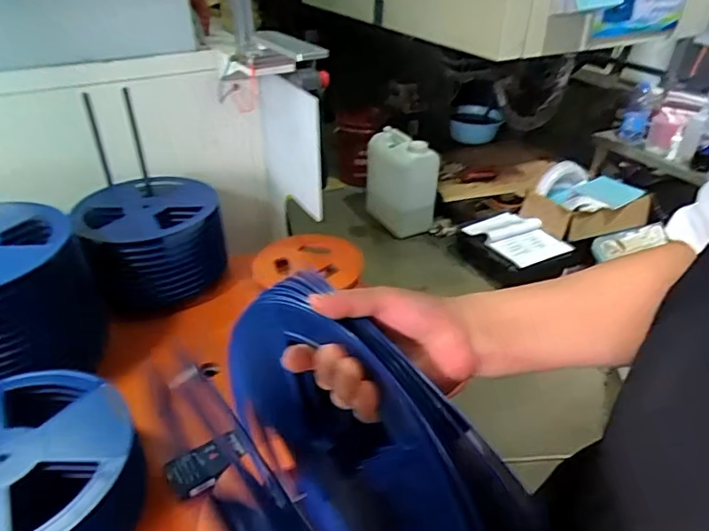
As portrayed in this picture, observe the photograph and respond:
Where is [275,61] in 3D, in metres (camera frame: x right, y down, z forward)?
(-0.164, -0.424, 1.077)

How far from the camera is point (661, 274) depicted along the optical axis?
346 millimetres

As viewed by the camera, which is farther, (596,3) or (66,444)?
(596,3)

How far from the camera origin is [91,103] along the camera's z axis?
1147mm

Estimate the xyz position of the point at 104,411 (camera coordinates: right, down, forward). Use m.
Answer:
(-0.363, 0.211, 0.752)

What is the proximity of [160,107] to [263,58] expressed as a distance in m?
0.320

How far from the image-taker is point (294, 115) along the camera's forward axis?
46.16 inches

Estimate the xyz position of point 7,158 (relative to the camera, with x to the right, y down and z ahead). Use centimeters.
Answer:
(-72.3, -22.3, 108.3)

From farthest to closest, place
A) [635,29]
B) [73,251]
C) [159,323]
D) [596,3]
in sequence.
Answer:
1. [635,29]
2. [596,3]
3. [159,323]
4. [73,251]

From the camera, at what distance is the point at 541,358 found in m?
0.361

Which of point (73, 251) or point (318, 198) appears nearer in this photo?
point (73, 251)

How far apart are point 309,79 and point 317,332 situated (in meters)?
0.899

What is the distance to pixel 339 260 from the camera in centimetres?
127.5

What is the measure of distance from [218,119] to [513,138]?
1.683m

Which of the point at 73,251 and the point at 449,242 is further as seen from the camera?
the point at 449,242

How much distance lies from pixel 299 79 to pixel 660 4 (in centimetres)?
150.1

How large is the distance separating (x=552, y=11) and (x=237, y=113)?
107.9cm

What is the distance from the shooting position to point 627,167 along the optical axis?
250.0cm

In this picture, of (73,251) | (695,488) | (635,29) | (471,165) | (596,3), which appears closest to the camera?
(695,488)

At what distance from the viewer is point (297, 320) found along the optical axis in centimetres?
38.6

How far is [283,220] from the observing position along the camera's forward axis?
1500 mm

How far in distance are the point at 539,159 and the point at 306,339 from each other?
233.7cm

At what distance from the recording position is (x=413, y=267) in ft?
6.751
